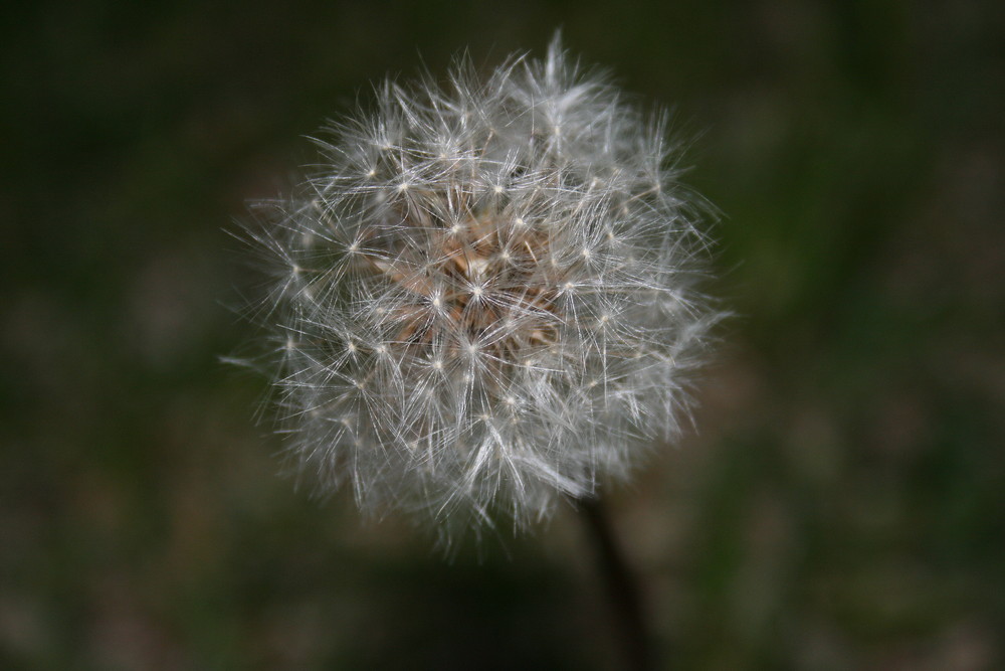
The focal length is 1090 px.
**Set the gripper width for the dandelion seed at (485, 294): how wide is it?
A: 42 millimetres B: 22 millimetres C: 79 millimetres D: 12 millimetres**
A

